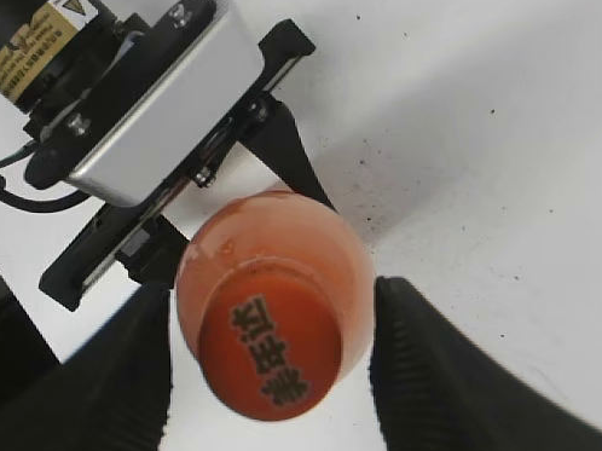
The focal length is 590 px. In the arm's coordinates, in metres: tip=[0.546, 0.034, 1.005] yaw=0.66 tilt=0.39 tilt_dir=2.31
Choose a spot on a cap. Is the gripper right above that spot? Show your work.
Cap: pixel (270, 345)
Where the gripper would land: (272, 327)
Error right in the image ≈ 0.000 m
Error up in the image ≈ -0.002 m
Image right, in the arm's axes = (cos(yaw), sin(yaw)) = (cos(0.66), sin(0.66)) = (0.790, 0.613)
Image up, in the arm's axes = (-sin(yaw), cos(yaw)) = (-0.613, 0.790)
Move = error right * image right + error up * image up = 0.000 * (0.790, 0.613) + (-0.002) * (-0.613, 0.790) = (0.001, -0.002) m
New position = tip + move = (0.546, 0.034) + (0.001, -0.002) = (0.547, 0.032) m
Length of the move = sqrt(0.001^2 + (-0.002)^2) = 0.002 m
Lined up (within 0.02 m)? 0.002 < 0.02, so yes
